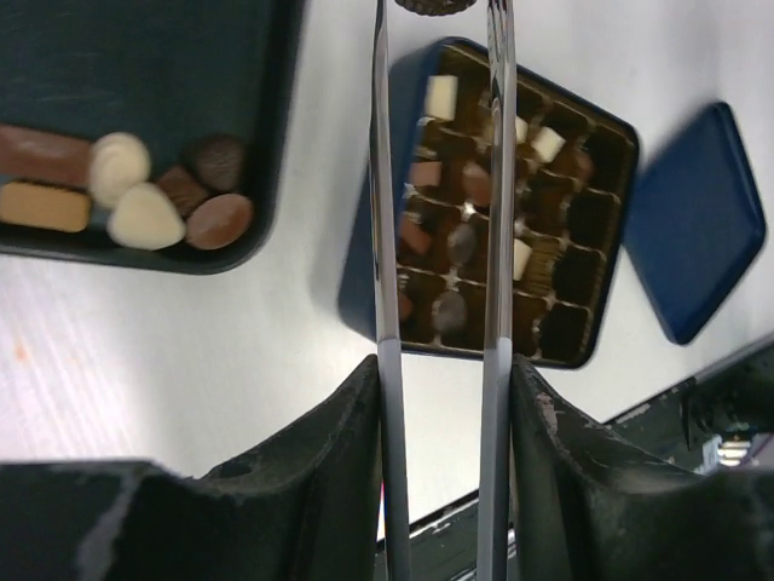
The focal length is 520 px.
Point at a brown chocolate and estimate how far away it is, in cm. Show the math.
Location: (29, 154)
Endpoints: (33, 179), (42, 132)
Apparent size = sqrt((42 - 33)^2 + (179 - 132)^2) = 48 px
Real size: about 2.1 cm
Distance from the camera = focal length * real size / apparent size = 520 * 2.1 / 48 = 22.8 cm
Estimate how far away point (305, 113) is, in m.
0.308
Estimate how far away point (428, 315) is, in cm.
33.2
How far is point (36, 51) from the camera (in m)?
0.239
